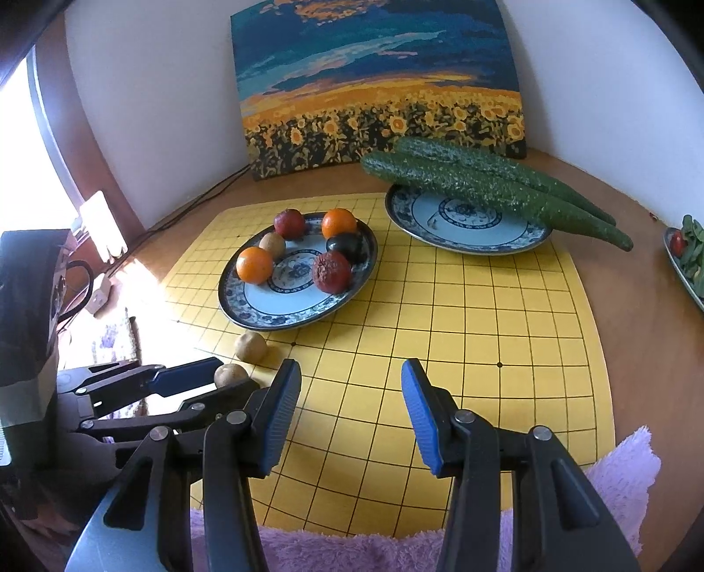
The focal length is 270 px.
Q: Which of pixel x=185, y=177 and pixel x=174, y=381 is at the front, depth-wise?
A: pixel x=174, y=381
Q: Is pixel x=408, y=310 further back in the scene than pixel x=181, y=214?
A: no
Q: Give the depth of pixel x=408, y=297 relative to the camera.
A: about 0.199 m
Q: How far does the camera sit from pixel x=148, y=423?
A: about 0.085 m
